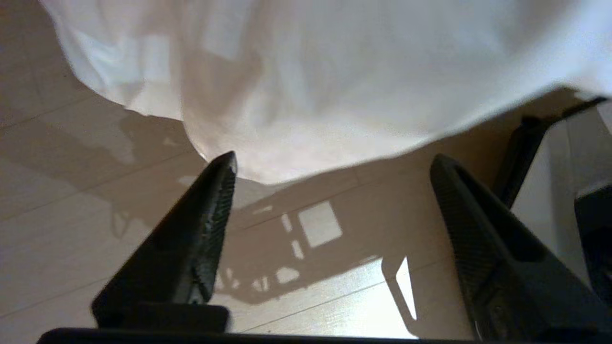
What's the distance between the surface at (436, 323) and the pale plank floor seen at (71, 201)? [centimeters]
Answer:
Approximately 79.0 cm.
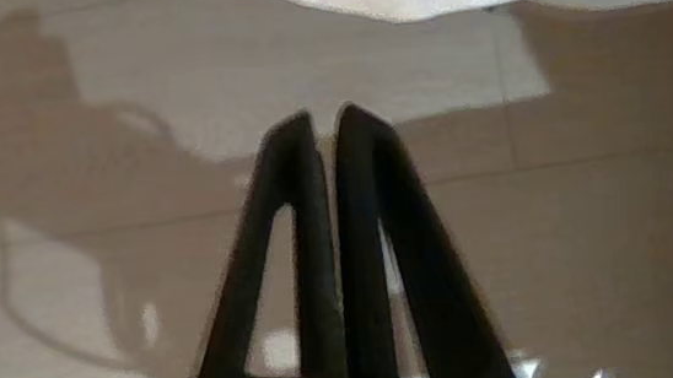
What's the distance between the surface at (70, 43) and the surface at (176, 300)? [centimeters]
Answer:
Approximately 23.6 cm.
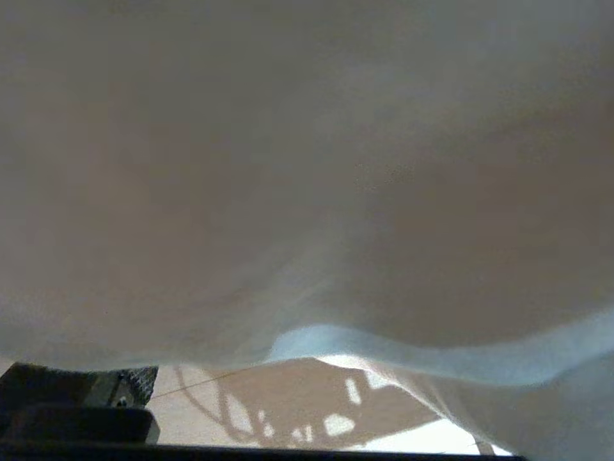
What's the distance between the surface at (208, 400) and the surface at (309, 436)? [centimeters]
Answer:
Approximately 16.8 cm.
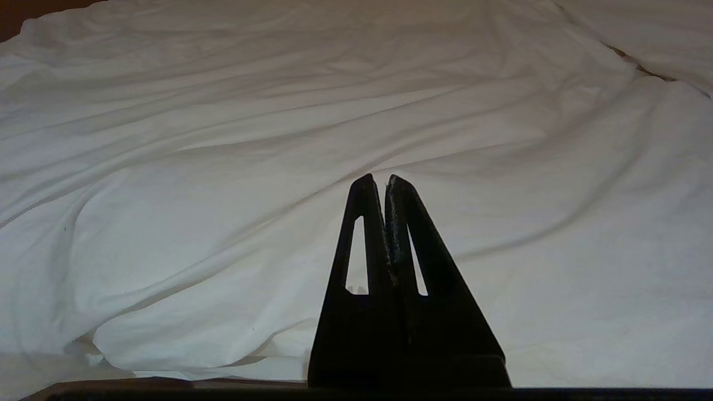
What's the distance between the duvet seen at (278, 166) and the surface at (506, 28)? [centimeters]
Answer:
Approximately 60.9 cm.
